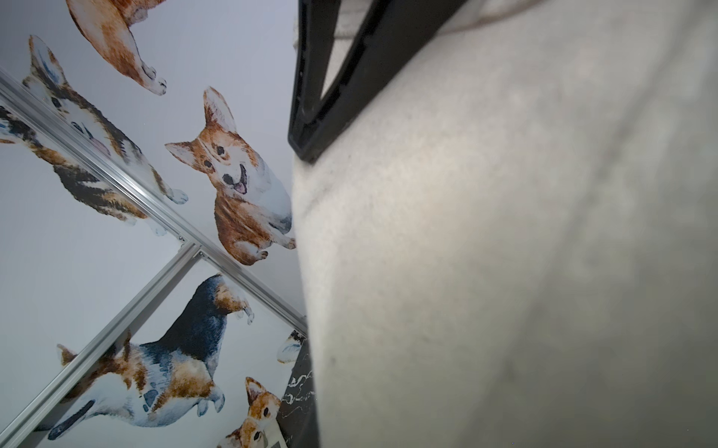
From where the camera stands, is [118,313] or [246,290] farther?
[246,290]

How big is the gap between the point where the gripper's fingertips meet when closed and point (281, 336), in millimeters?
751

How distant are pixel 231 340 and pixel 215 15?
65.6 cm

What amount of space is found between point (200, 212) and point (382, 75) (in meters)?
0.685

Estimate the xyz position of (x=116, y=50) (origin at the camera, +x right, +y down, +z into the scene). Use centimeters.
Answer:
(-41.6, -27.9, 44.4)

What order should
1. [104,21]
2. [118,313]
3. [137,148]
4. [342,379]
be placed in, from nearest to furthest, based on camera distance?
1. [342,379]
2. [104,21]
3. [118,313]
4. [137,148]

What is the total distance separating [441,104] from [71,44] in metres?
0.717

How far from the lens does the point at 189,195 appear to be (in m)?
0.606

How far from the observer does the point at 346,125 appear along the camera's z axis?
0.082m

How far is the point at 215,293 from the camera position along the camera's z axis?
67.2cm

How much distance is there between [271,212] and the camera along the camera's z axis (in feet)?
1.886

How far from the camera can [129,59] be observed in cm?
44.7

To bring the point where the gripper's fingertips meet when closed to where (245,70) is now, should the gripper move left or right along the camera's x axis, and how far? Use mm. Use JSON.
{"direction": "left", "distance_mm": 174}

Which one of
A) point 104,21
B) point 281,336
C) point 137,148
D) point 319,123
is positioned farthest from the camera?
point 281,336

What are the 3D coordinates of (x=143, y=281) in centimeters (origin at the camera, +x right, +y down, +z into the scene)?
(-47.4, 13.4, 57.3)

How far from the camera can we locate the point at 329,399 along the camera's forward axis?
0.224ft

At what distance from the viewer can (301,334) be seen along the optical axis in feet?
2.621

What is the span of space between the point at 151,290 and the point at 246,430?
1.251 ft

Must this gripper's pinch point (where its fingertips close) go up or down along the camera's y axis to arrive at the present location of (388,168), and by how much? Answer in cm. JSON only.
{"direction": "up", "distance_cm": 6.3}

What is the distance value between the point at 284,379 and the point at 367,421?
78.2 cm

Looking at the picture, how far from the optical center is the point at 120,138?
1.820ft

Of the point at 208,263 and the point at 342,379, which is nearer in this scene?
the point at 342,379

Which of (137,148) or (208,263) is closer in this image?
(137,148)

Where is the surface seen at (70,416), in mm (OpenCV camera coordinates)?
(-479, 316, 427)

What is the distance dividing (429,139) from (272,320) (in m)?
0.803

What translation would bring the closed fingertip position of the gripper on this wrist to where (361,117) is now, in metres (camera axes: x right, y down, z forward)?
(0.003, -0.080, -0.017)

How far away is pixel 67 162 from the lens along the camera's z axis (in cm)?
55.8
